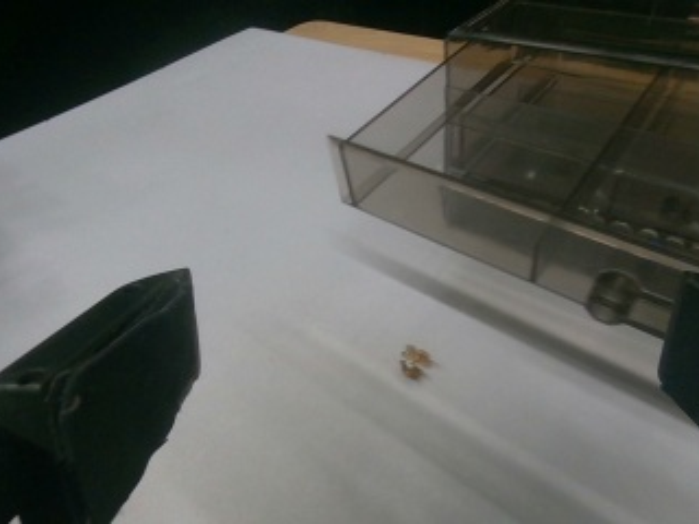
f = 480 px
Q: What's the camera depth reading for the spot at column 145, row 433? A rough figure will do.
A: 0.07 m
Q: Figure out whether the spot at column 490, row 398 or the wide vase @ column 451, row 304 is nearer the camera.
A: No wide vase in view
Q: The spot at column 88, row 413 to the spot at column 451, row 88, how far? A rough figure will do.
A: 0.19 m
